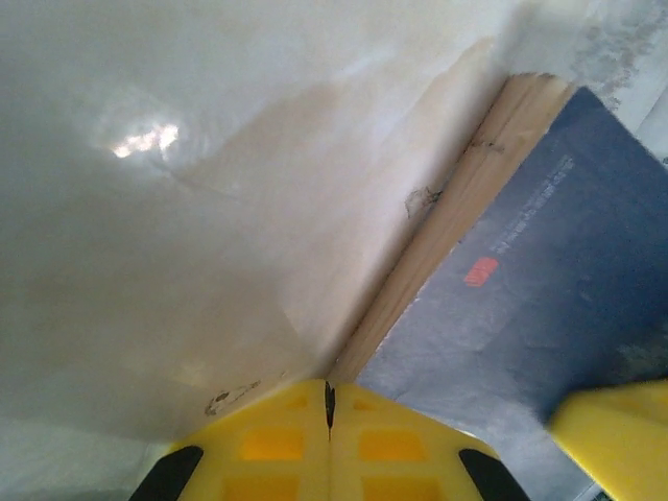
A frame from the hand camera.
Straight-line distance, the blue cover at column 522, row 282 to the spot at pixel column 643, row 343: 5.4 cm.
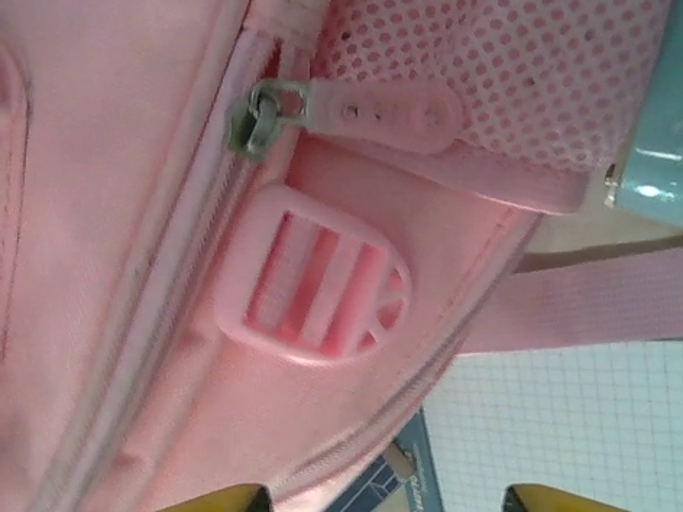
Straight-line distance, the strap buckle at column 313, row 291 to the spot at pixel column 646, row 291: 11.0 cm.
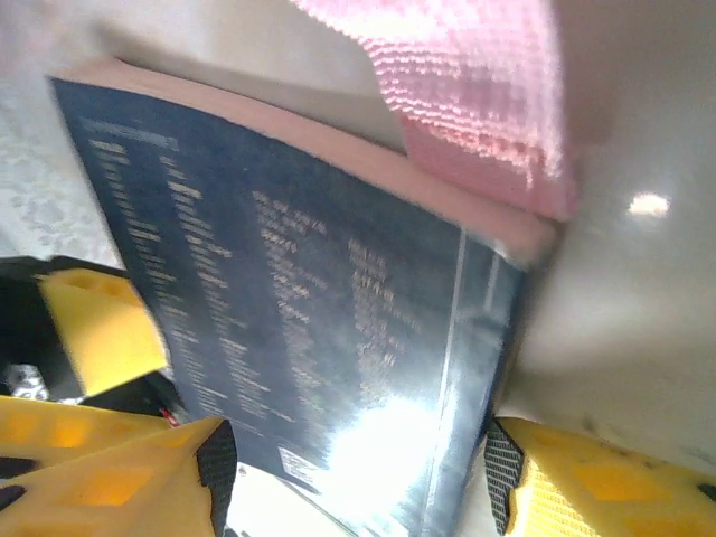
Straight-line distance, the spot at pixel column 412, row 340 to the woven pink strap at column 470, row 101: 5.1 cm.
